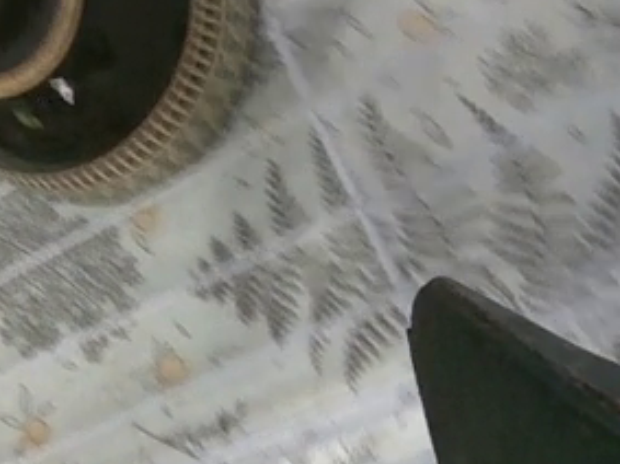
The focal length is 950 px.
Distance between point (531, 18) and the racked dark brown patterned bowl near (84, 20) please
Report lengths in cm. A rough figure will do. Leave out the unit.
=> 13
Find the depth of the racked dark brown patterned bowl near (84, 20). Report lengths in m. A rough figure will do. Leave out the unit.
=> 0.24
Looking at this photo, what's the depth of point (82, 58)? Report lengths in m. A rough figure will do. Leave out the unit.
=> 0.25
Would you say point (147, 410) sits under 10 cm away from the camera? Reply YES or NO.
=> NO
